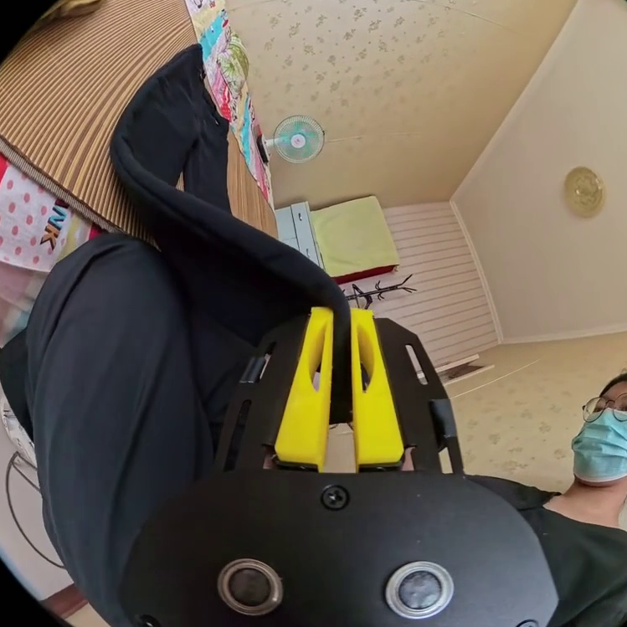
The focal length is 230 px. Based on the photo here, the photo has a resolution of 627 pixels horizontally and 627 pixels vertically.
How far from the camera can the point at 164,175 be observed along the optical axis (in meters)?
0.392

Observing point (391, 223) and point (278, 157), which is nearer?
point (278, 157)

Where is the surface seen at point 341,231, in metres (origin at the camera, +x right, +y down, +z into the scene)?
(0.322, -0.977, 2.693)

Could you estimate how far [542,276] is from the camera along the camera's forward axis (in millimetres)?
1730

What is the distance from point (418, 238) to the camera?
2955 mm

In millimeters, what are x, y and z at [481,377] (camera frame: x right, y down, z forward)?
(1415, 557, 1625)

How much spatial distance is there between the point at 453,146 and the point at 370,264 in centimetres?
172.2

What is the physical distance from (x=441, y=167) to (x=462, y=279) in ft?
5.042

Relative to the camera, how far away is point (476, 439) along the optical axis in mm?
800

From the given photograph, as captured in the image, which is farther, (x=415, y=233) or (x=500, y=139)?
(x=415, y=233)

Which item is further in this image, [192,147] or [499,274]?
[499,274]

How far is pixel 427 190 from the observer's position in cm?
272.8

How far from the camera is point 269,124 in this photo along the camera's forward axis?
1.558 m

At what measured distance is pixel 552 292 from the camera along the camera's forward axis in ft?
5.363

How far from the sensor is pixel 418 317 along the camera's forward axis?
2783mm

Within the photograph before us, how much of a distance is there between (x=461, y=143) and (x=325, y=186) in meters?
1.661

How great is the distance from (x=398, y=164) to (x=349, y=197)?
2.465 feet

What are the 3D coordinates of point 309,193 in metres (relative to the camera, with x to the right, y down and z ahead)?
(-0.079, -1.391, 2.558)

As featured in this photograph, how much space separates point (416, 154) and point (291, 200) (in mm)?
1524

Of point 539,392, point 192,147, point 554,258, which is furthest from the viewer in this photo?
point 554,258

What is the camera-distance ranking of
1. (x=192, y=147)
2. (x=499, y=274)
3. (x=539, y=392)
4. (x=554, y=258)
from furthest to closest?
1. (x=499, y=274)
2. (x=554, y=258)
3. (x=539, y=392)
4. (x=192, y=147)

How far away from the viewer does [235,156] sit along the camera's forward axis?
2.997 ft

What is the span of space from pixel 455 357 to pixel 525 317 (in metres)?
1.057
